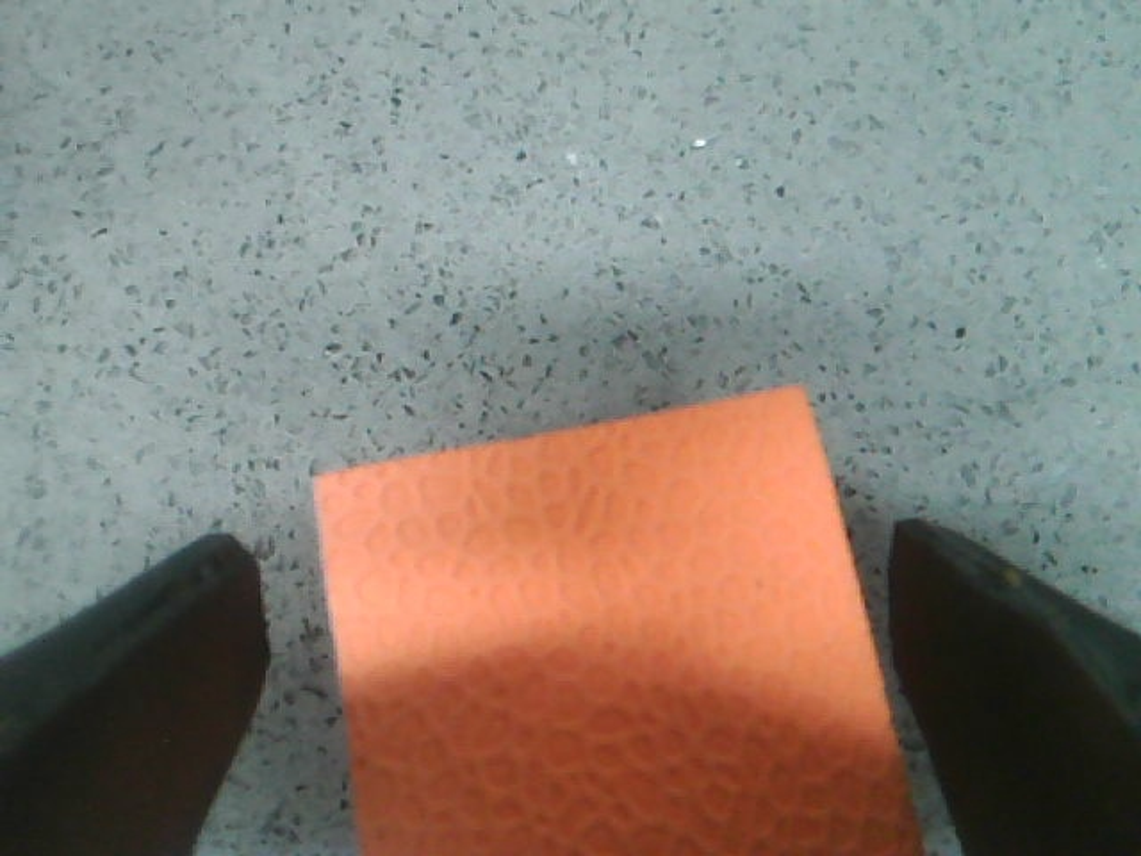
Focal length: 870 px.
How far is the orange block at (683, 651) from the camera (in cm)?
9.3
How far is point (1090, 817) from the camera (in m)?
0.07
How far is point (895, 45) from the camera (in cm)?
19.6
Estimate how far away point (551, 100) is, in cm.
18.8
